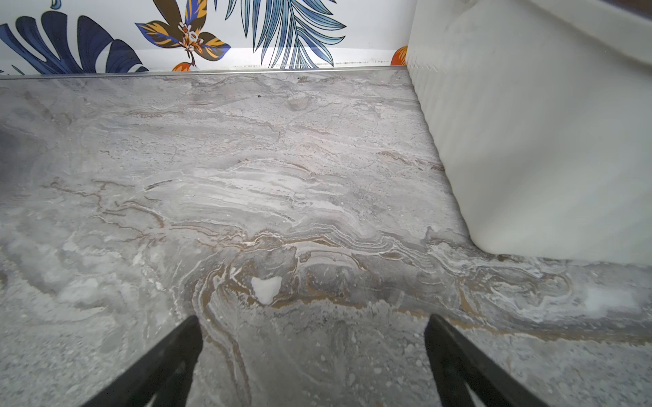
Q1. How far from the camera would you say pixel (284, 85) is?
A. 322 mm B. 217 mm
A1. A

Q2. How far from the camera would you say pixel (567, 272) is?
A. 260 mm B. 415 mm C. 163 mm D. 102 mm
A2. C

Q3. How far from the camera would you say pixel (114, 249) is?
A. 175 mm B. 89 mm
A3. A

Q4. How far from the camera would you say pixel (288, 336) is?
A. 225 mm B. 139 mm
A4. B

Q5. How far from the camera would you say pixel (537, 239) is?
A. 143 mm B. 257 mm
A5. A

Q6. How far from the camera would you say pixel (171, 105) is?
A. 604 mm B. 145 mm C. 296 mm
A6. C

